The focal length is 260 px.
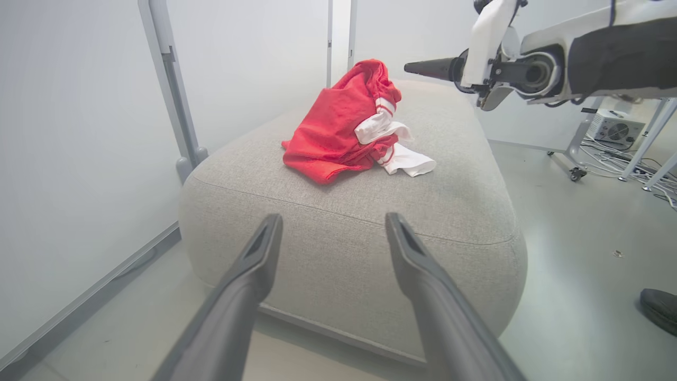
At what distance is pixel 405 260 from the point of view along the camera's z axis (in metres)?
0.081

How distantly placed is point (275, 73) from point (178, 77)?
470mm

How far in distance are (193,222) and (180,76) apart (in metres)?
0.452

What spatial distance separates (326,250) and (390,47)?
1314 mm

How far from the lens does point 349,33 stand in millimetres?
1343

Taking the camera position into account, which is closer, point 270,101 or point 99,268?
point 99,268

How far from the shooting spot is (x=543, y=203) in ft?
3.344

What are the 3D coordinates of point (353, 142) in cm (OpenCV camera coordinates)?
(2.0, -8.7, 37.3)

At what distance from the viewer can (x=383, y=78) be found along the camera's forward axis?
1.221 feet

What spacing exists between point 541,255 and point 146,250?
113.5cm

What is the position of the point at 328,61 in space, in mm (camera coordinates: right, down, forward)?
(-65, -813, 1481)

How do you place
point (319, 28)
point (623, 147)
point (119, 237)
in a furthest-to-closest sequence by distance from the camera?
point (623, 147), point (319, 28), point (119, 237)

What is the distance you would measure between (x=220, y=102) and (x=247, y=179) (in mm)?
542

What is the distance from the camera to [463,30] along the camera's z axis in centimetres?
117.2

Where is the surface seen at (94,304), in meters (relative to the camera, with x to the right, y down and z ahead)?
(-0.582, 0.245, 0.582)

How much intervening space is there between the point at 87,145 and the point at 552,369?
103.9 centimetres

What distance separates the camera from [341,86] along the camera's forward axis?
1.292 feet

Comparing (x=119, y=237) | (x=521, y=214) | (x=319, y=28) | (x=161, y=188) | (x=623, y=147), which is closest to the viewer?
(x=119, y=237)

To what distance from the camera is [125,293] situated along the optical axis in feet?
2.017

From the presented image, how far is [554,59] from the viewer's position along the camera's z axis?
0.226 meters

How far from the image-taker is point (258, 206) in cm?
38.1

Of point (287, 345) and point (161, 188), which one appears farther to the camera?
point (161, 188)

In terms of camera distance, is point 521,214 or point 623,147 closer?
point 521,214
